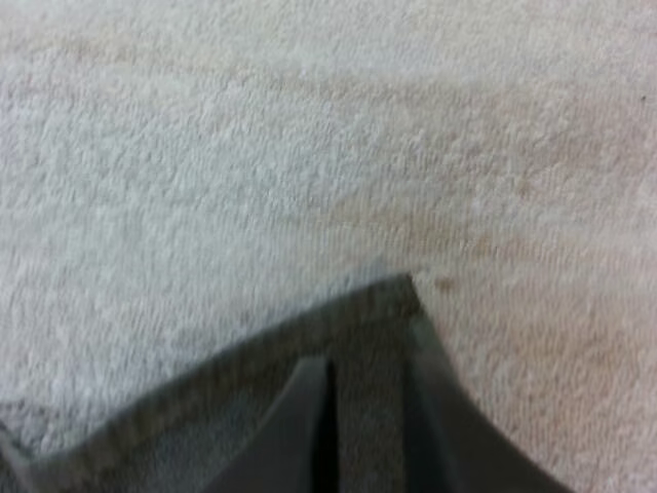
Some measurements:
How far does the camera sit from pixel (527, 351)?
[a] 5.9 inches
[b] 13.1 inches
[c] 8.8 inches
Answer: c
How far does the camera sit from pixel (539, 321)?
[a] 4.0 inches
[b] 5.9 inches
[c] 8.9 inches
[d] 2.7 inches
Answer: c
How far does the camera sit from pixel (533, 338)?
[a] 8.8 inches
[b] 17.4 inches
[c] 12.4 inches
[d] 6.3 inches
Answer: a
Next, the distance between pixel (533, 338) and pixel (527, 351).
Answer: 0.2 inches
